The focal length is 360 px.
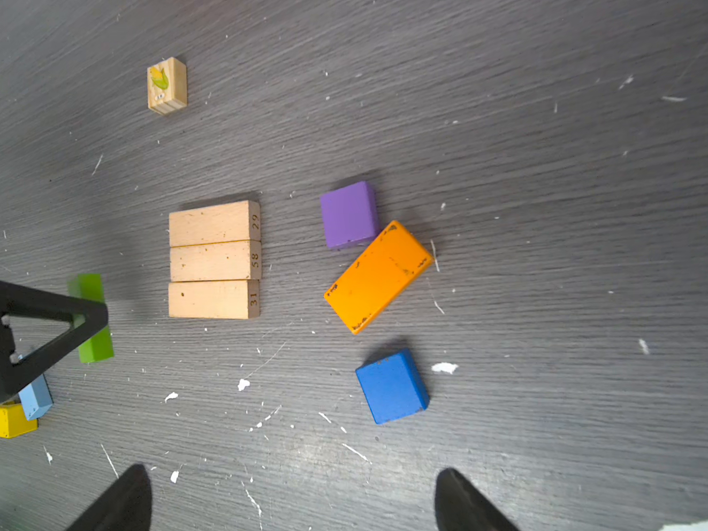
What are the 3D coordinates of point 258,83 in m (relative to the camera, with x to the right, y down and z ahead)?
(-0.069, -0.120, 0.250)

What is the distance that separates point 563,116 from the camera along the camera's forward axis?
192mm

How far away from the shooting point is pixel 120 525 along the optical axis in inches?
2.65

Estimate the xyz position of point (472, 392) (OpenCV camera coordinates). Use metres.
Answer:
(0.060, 0.063, 0.199)

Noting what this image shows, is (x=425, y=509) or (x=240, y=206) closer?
(x=425, y=509)

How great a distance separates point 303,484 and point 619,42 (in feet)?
0.900

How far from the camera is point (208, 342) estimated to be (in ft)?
0.848

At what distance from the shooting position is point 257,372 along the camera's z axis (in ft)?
0.798

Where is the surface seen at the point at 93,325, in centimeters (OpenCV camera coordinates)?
(-18.2, 3.9, 22.3)

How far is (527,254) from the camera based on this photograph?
0.194 metres

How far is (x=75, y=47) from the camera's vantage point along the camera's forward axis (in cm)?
32.3

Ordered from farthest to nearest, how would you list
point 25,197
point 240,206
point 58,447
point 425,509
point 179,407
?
point 25,197
point 58,447
point 179,407
point 240,206
point 425,509

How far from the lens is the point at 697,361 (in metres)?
0.173

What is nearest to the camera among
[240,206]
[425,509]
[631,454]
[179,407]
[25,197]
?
[631,454]

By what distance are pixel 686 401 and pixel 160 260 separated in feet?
1.052

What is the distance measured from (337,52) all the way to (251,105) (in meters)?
0.068

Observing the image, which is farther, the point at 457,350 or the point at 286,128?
the point at 286,128

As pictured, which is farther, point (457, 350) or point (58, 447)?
point (58, 447)

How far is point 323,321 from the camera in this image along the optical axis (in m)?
0.229

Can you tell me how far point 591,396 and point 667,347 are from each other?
34 mm

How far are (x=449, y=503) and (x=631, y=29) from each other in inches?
7.95

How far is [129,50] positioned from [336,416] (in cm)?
33.3

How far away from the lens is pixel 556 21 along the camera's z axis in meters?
0.194
